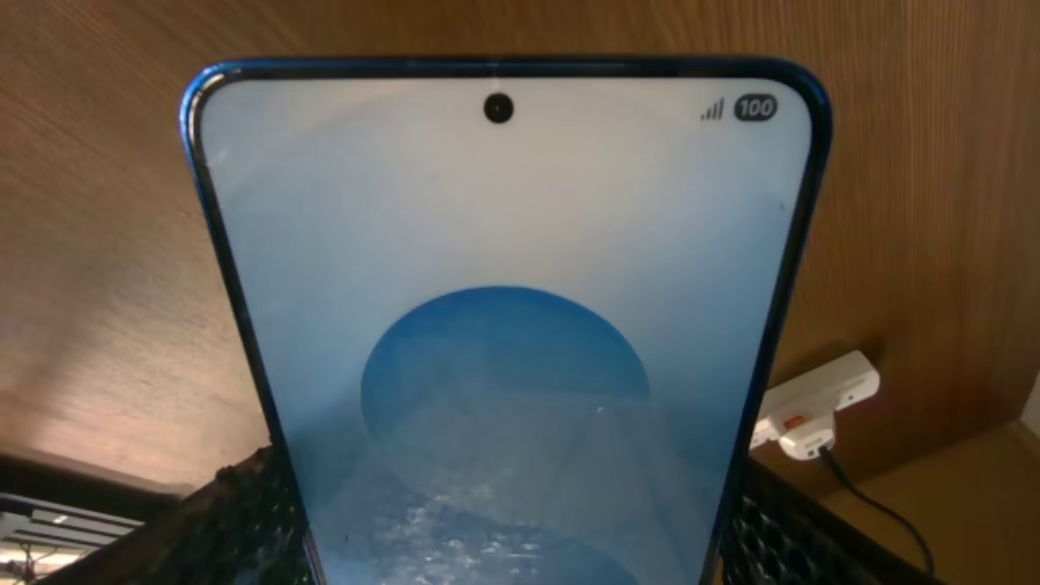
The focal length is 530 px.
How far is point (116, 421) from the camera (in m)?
0.346
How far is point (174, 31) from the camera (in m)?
0.199
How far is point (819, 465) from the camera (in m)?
0.686
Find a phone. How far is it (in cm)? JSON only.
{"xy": [507, 226], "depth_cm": 6.6}
